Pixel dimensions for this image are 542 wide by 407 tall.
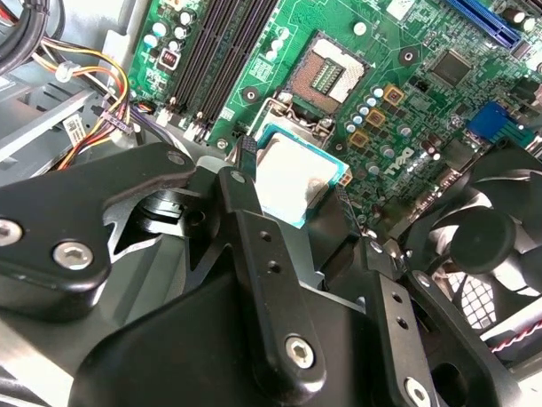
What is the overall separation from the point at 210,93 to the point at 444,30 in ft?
0.51

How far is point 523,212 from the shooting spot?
0.17m

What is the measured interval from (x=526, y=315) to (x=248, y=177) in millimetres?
127

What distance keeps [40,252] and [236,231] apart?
0.04 meters

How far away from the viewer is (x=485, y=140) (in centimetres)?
24.7

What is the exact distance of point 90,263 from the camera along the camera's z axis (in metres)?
0.07

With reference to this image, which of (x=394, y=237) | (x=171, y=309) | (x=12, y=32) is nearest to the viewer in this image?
(x=171, y=309)

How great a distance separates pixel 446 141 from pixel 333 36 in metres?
0.11

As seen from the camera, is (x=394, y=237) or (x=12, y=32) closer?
(x=12, y=32)

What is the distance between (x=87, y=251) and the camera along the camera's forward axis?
6.7cm

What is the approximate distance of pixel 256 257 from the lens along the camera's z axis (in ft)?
0.26

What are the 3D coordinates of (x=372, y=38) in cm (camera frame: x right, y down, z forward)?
(6.4, -10.4, 22.0)

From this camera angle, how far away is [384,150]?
0.25 metres

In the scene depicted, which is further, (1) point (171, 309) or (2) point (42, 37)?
(2) point (42, 37)

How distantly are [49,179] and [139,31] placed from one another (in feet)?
0.63

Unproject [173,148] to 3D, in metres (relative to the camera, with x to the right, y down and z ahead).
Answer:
(-0.031, -0.017, 0.110)

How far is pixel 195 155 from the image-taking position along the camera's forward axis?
0.28 metres

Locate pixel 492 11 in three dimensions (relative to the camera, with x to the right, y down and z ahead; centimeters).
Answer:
(13.2, -11.4, 20.7)

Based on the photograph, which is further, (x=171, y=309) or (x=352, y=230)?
(x=352, y=230)

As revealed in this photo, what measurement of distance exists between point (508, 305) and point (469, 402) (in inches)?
3.39

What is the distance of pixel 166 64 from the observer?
228 millimetres

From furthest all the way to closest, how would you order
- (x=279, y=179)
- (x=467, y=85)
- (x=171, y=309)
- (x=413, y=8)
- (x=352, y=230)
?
(x=467, y=85) → (x=413, y=8) → (x=279, y=179) → (x=352, y=230) → (x=171, y=309)

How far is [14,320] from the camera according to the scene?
0.06 metres
